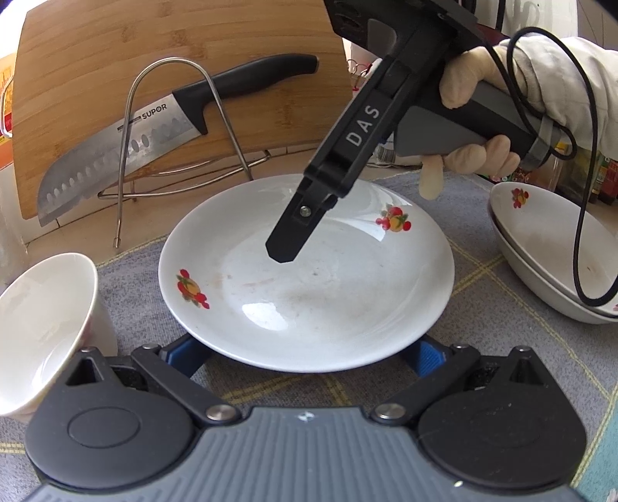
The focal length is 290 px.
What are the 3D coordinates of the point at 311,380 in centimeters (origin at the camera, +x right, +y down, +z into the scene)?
(0.3, 6.1, 13.6)

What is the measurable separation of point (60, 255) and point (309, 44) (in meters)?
0.280

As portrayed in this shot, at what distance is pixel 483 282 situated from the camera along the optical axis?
184 millimetres

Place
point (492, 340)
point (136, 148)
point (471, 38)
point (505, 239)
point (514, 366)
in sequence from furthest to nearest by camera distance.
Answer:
point (136, 148) → point (505, 239) → point (492, 340) → point (471, 38) → point (514, 366)

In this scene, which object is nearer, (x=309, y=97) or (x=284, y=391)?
(x=284, y=391)

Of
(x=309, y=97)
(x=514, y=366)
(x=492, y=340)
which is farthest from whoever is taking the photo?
(x=309, y=97)

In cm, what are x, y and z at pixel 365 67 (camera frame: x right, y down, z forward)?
(8.6, -27.7, 34.3)

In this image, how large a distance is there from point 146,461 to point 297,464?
0.030 meters

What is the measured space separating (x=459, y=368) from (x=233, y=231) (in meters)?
0.163

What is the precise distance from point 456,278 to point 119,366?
206 mm

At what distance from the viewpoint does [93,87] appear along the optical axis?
0.559 ft

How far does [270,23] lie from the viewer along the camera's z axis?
210mm

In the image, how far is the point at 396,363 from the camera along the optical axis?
0.459 feet

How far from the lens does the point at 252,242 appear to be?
0.638ft

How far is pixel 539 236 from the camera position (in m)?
0.226

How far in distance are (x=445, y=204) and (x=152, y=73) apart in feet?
1.018

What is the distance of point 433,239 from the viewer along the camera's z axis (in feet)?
0.528

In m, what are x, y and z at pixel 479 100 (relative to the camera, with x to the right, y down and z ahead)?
(0.107, -0.097, 0.134)

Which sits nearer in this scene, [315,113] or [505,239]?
[505,239]

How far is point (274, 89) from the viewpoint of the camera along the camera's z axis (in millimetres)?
232

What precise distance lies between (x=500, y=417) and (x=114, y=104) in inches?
12.10

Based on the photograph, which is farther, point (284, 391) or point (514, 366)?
point (284, 391)

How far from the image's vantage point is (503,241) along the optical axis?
17.2 cm
